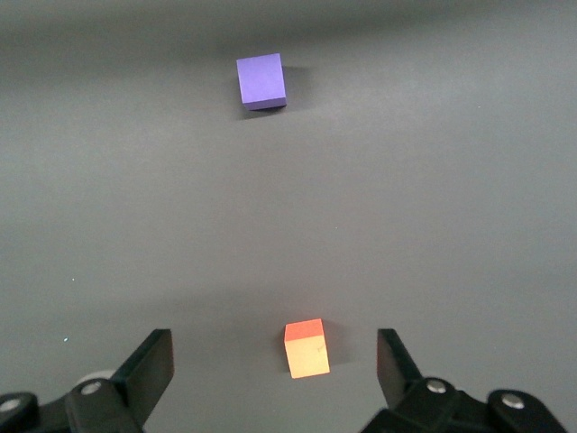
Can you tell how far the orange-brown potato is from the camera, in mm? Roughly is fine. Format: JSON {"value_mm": null}
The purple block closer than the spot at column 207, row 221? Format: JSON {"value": true}
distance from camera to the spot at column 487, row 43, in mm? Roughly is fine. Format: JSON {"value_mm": 523}
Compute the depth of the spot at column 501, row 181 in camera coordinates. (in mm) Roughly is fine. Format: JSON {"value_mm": 551}
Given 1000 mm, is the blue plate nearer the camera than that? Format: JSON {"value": null}
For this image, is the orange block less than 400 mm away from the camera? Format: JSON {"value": false}
